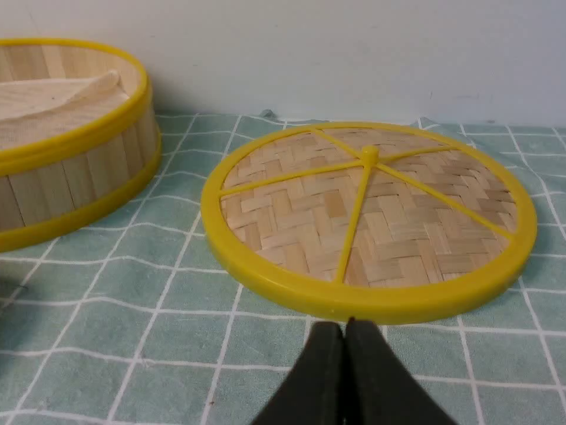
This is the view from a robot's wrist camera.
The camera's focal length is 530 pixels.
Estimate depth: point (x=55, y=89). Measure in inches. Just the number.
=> 20.6
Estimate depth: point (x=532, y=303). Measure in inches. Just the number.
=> 12.6
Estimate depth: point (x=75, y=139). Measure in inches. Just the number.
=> 14.8
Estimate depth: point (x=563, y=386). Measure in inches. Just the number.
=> 3.4
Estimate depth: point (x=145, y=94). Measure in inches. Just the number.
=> 17.3
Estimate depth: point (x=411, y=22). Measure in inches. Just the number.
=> 19.4
